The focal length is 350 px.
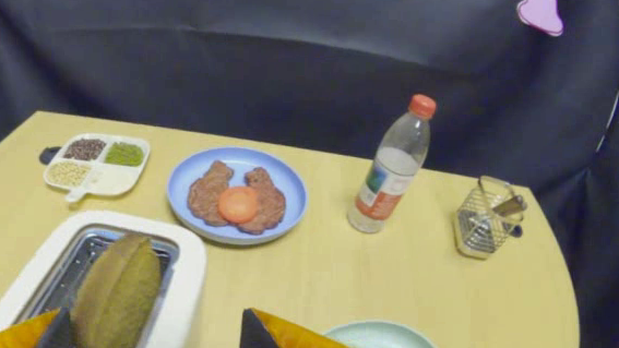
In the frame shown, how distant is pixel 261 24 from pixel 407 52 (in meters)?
0.322

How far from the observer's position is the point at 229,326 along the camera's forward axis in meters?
0.336

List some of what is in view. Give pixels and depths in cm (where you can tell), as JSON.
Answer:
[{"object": "orange round slice", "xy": [239, 204], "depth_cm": 46.3}, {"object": "pale green plate", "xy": [385, 335], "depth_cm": 35.9}, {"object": "white divided tray", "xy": [110, 180], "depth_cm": 44.5}, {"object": "pale wooden table", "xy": [396, 278], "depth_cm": 46.2}, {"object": "blue plate", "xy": [183, 184], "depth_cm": 48.5}, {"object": "small wire basket", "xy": [484, 219]}]

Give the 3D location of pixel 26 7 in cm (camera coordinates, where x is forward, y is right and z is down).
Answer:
(46.6, -53.5, -41.2)

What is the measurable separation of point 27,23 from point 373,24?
73.1 cm

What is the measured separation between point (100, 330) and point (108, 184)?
38.1 cm

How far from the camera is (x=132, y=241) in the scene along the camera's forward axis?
0.163 meters

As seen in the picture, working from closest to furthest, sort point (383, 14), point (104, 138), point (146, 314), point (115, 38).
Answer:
point (146, 314), point (104, 138), point (115, 38), point (383, 14)

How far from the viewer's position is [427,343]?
1.143 feet

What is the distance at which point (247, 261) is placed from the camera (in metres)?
0.420

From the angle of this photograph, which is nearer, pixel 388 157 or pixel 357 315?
pixel 357 315

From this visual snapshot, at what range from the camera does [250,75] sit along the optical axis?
698mm

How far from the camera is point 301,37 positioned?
2.186ft

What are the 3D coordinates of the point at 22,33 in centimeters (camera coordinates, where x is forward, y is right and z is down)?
(49.8, -56.9, -35.8)

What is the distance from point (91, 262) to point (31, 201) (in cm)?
29.6

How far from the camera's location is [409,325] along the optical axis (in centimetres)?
39.8

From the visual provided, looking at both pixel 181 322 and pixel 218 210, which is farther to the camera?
pixel 218 210

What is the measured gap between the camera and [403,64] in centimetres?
72.1
